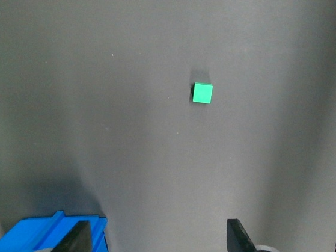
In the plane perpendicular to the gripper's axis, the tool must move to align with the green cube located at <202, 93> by 0.07 m to the right and 0.14 m up.
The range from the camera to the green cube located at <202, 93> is 0.46 m.
